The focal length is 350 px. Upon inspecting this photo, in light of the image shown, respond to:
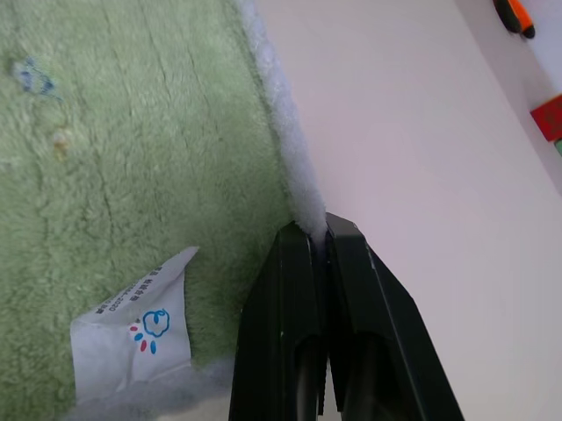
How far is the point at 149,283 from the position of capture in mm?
83

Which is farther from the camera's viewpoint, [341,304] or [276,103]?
[276,103]

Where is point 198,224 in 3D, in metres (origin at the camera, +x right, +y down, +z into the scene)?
(-0.022, 0.004, 0.093)

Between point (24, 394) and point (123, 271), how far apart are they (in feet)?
0.098

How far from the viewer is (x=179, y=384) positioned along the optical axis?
81mm

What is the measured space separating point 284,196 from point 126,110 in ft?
0.162

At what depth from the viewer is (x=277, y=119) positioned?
10.6 centimetres

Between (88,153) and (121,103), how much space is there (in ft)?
0.056

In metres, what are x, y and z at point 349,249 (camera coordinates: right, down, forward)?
(0.014, 0.008, 0.072)

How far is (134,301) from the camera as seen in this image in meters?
0.080

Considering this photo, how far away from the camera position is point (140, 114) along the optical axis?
0.310 feet

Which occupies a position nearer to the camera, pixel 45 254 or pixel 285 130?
pixel 45 254

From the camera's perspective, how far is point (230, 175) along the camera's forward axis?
9.9 cm

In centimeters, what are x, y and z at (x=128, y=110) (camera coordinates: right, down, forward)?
(-4.1, -2.7, 9.4)

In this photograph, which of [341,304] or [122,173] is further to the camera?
[122,173]

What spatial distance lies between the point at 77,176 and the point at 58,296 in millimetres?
28

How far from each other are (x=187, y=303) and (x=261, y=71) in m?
0.073

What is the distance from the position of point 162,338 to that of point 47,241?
0.034 m

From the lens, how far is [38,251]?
77 millimetres

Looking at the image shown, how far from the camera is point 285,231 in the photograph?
3.10 inches

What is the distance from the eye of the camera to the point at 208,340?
0.284 feet
